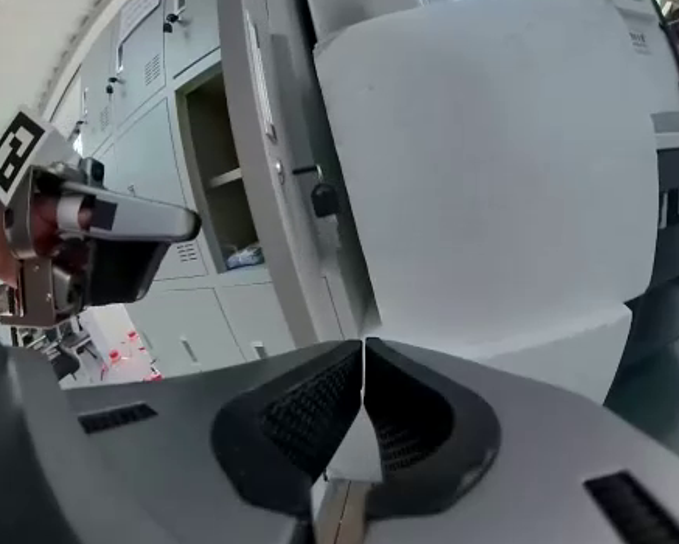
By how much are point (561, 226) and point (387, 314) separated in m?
0.282

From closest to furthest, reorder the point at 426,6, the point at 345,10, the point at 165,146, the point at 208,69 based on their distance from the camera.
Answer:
the point at 426,6
the point at 345,10
the point at 208,69
the point at 165,146

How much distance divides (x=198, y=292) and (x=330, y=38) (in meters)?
0.598

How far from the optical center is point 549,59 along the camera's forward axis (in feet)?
0.476

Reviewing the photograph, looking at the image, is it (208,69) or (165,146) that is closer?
(208,69)

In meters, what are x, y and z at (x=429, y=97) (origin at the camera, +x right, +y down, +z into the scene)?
(0.107, -0.208, 0.218)

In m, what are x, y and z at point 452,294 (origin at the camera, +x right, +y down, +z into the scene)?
(0.161, 0.037, 0.317)

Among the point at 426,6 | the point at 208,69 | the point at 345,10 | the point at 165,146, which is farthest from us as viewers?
the point at 165,146

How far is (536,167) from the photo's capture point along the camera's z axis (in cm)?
21.2

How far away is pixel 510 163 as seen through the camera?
0.728 ft

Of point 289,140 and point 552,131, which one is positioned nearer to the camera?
point 552,131

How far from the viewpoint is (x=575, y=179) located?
0.200m

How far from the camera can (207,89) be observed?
38.8 centimetres

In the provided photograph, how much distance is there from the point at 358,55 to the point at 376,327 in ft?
1.453

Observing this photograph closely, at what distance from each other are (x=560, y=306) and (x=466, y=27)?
1.384ft

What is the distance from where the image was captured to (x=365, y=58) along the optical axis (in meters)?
0.218

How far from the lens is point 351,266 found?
0.438 meters

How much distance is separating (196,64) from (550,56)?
0.616 m

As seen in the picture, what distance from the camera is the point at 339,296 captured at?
17.14 inches

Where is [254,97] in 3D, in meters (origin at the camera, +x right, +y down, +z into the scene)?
(-0.061, -0.113, 0.126)

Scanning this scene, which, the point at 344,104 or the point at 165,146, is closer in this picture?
the point at 344,104

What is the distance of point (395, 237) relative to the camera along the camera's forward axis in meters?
0.309

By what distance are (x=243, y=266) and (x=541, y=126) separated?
588mm
